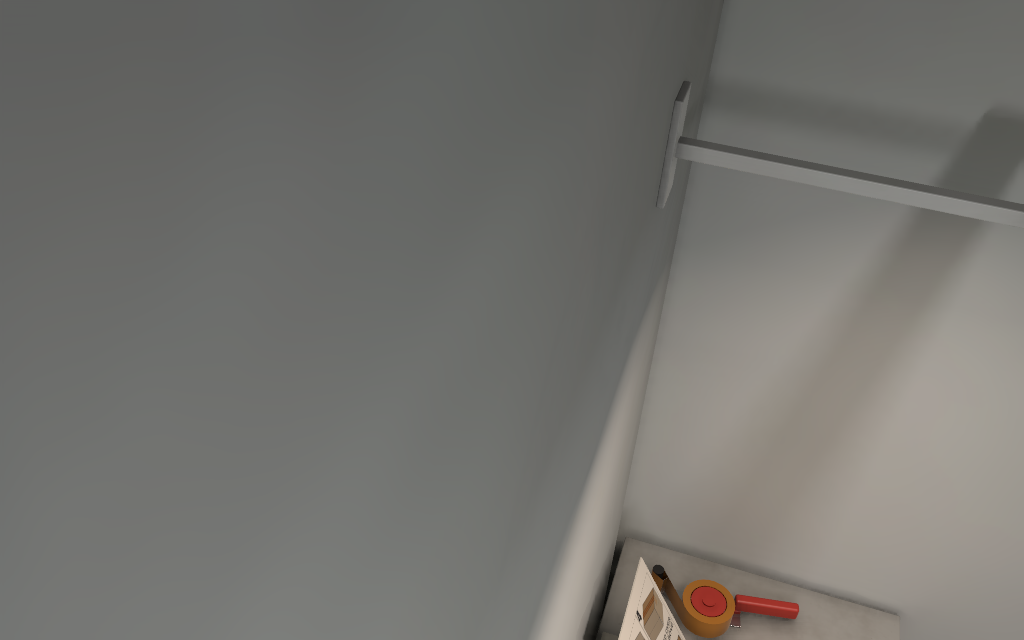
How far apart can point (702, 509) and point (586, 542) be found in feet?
2.475

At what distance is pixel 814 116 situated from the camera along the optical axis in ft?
4.815

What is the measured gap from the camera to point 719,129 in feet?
5.014

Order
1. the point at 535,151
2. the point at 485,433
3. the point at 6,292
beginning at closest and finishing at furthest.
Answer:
1. the point at 6,292
2. the point at 535,151
3. the point at 485,433

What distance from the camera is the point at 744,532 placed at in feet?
6.707

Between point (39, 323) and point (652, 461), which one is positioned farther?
point (652, 461)

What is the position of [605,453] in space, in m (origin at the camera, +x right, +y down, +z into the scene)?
(0.129, 0.184, 1.306)

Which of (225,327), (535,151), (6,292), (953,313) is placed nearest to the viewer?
(6,292)

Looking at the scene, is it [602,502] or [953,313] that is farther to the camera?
[953,313]

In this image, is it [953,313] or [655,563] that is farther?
[655,563]

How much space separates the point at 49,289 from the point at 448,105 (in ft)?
0.624

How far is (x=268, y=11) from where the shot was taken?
0.654 ft

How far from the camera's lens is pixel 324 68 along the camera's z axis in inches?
9.05

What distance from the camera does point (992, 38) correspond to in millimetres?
1325

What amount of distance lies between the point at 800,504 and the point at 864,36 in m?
0.978

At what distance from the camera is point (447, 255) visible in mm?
365

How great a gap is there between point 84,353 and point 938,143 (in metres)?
1.481

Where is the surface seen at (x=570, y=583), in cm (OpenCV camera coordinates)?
(7.8, 35.1, 126.4)

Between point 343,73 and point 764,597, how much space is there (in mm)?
1995

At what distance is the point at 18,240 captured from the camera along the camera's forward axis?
0.146 meters

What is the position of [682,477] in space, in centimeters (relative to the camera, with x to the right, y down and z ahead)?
(36.1, 33.3, 200.6)

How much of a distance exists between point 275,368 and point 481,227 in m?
0.174

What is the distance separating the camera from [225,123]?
194 millimetres
